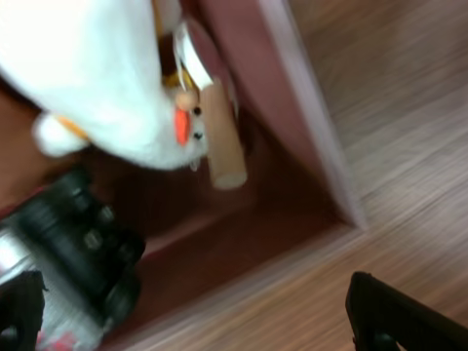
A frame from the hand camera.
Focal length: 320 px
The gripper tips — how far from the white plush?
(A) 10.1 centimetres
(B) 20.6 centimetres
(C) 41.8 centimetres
(A) 10.1 centimetres
